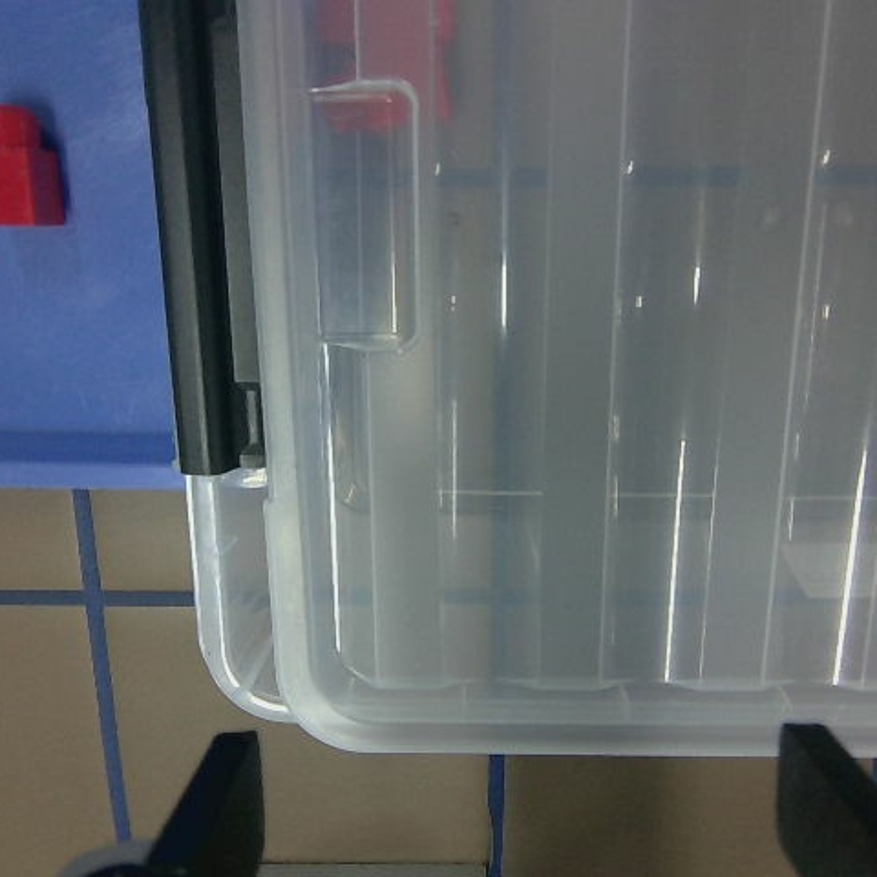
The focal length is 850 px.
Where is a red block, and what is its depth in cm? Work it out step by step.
Pixel: (15, 187)
Endpoints: (6, 107), (19, 225)
Size in the image = sqrt((19 - 6)^2 + (225 - 107)^2) = 119 px
True size ≈ 5.7 cm
Depth = focal length * true size / size in the image = 850 * 5.7 / 119 = 40.7 cm
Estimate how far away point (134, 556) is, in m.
0.496
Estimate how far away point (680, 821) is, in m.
0.539
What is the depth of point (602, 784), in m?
0.533
